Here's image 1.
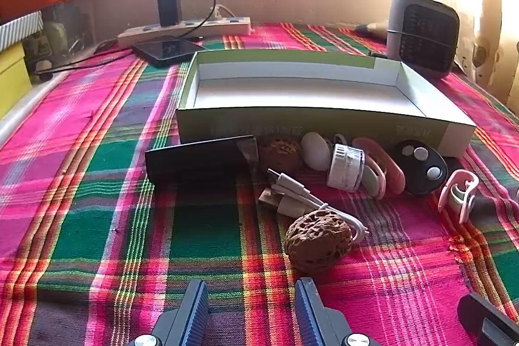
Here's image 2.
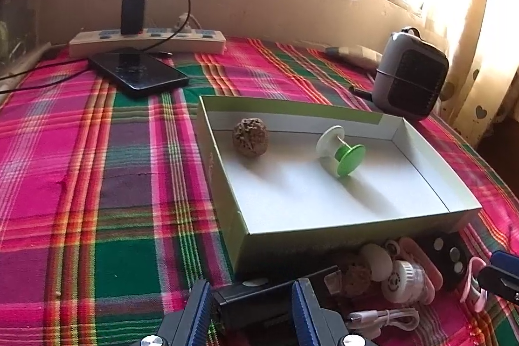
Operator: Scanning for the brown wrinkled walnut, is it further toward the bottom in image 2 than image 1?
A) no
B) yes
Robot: A
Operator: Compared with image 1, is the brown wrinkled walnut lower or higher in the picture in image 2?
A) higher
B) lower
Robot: A
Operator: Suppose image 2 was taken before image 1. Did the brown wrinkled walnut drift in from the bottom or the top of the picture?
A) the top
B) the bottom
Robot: A
